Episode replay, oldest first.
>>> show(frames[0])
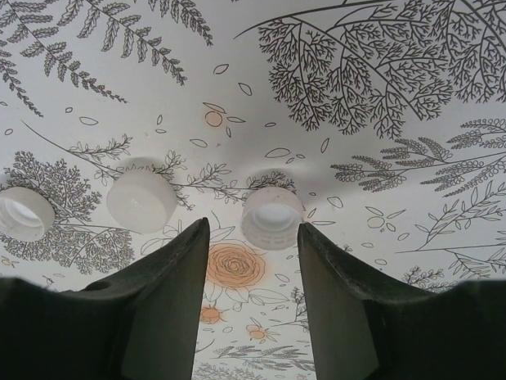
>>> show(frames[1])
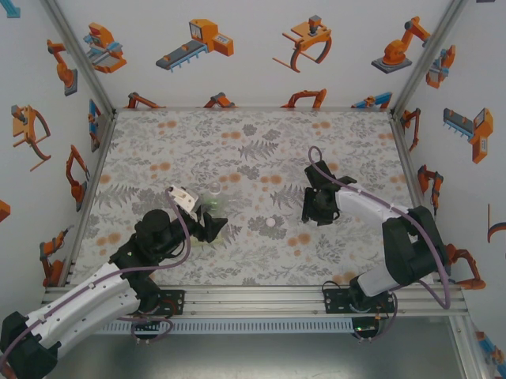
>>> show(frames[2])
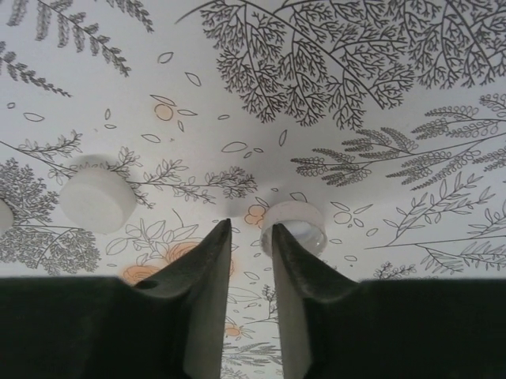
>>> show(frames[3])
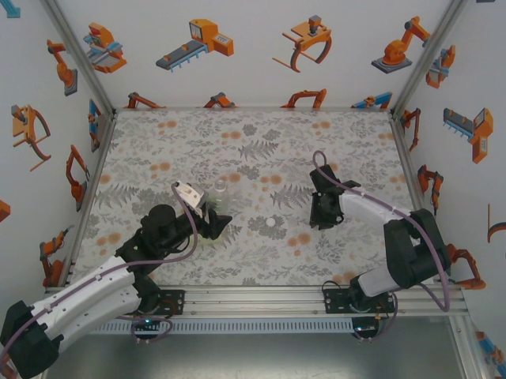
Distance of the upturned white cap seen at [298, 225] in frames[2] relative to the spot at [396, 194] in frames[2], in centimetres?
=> 4.6 cm
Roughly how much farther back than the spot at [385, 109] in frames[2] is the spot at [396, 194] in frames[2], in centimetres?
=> 2.2 cm
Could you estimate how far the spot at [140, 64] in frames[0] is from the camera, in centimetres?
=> 12.9 cm
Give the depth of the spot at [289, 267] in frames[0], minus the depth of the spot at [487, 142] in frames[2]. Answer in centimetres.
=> 6.6 cm
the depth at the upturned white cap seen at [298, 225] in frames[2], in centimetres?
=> 14.7 cm
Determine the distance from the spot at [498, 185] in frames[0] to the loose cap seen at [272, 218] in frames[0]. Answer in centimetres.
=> 10.4 cm
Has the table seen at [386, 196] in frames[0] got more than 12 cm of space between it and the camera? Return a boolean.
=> true
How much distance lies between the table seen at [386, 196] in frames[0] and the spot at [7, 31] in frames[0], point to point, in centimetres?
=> 17.5 cm
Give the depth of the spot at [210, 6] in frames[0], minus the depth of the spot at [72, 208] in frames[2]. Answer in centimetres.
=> -3.2 cm
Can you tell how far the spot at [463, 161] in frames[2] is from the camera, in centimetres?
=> 12.7 cm
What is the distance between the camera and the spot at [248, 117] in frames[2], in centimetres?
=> 12.4 cm
